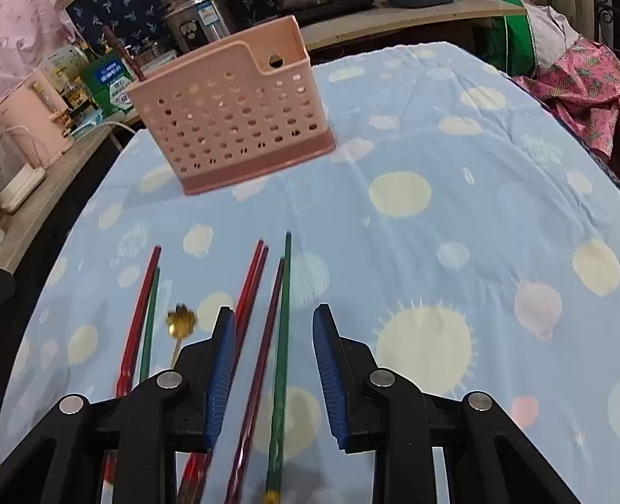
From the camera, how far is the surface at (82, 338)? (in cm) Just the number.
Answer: 26.8
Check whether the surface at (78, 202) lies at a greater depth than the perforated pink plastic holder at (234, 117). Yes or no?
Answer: yes
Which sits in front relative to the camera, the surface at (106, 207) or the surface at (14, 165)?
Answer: surface at (106, 207)
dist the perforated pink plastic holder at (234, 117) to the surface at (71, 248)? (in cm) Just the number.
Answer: 31.1
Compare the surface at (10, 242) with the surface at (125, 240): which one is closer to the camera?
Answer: surface at (125, 240)
